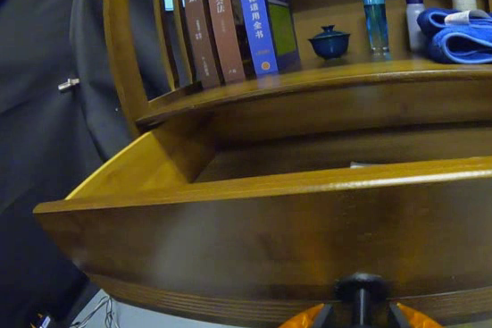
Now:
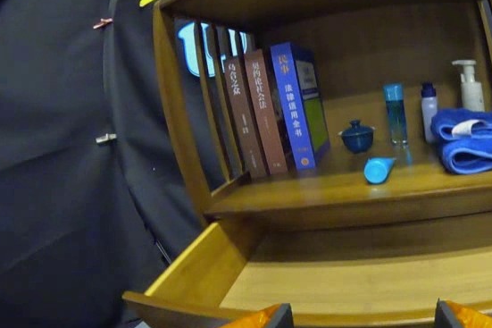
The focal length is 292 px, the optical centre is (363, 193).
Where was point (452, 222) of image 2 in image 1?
[441, 134]
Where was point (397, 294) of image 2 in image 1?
hidden
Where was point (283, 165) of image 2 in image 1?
[240, 72]
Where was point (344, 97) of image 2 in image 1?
[317, 8]
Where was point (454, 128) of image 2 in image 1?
[447, 16]
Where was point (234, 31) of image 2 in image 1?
out of view
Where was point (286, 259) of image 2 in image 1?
[236, 177]
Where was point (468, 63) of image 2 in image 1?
out of view
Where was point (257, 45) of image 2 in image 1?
out of view
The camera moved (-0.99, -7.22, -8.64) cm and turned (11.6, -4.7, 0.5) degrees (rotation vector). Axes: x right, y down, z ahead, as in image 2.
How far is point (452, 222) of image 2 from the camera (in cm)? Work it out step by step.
In image 1: (441, 134)
Lens distortion: too large to triangulate
Depth: about 48.1 cm
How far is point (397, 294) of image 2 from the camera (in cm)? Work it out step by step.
In image 1: hidden, so can't triangulate
Depth: about 34.3 cm
